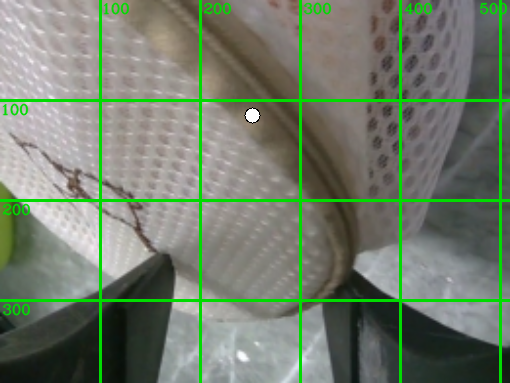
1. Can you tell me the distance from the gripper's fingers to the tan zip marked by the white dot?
84 mm
